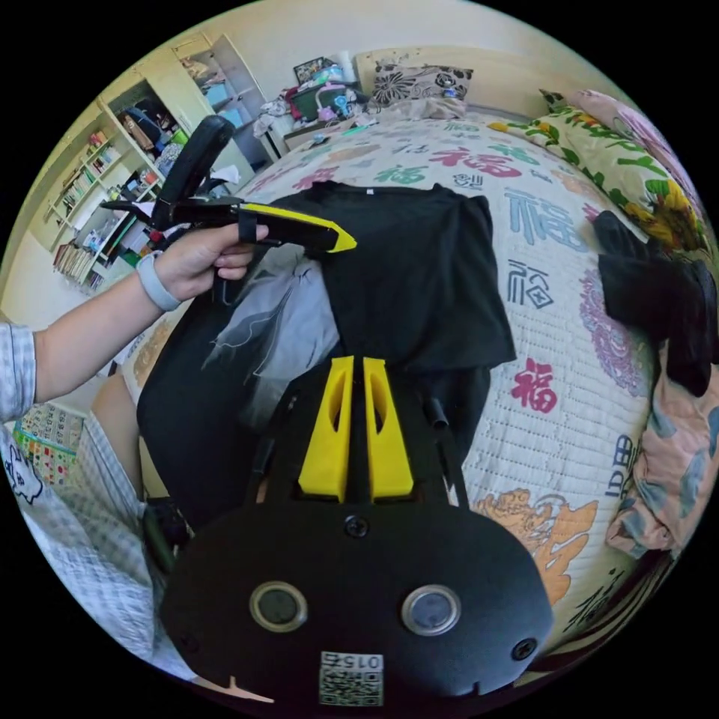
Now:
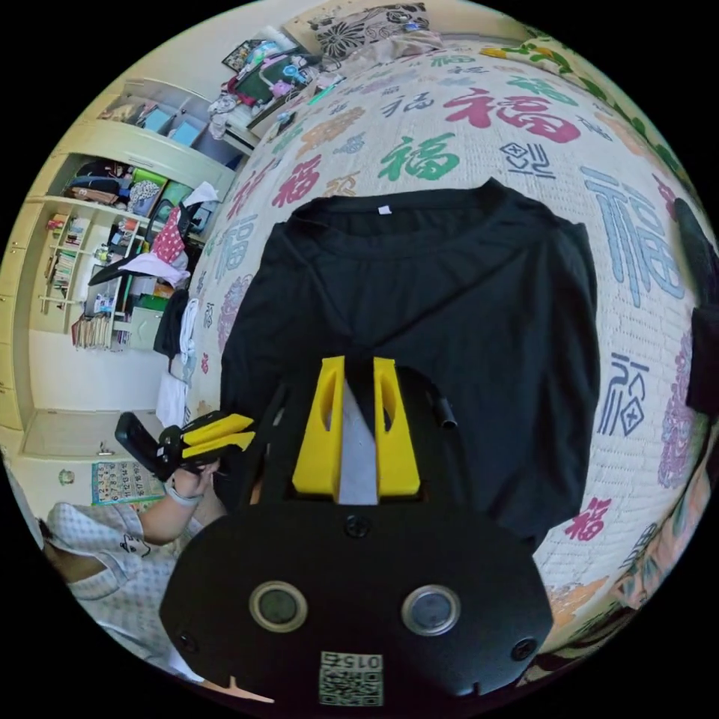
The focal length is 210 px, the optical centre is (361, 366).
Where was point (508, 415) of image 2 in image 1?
[426, 275]
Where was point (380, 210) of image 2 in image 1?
[367, 192]
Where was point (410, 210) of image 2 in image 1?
[385, 193]
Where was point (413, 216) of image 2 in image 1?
[385, 195]
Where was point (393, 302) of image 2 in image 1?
[360, 227]
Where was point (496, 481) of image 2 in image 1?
[421, 318]
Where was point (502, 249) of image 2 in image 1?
[432, 210]
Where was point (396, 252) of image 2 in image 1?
[369, 208]
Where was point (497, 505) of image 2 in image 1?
[425, 340]
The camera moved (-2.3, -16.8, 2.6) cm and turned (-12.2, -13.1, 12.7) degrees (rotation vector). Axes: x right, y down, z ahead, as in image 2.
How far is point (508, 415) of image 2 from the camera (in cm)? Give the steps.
Same point in image 1: (426, 275)
Lens distortion: too large to triangulate
Depth ≈ 11.7 cm
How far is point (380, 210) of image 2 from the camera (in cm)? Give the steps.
Same point in image 1: (367, 192)
Lens distortion: too large to triangulate
Depth ≈ 17.0 cm
